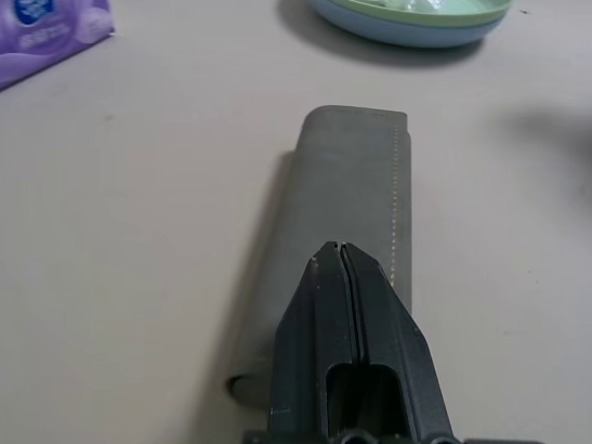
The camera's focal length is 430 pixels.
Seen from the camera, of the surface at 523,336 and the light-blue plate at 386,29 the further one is the light-blue plate at 386,29.
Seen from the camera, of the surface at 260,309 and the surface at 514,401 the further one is the surface at 514,401.
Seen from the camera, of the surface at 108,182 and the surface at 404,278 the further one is the surface at 108,182.
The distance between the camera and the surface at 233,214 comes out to 21 cm.
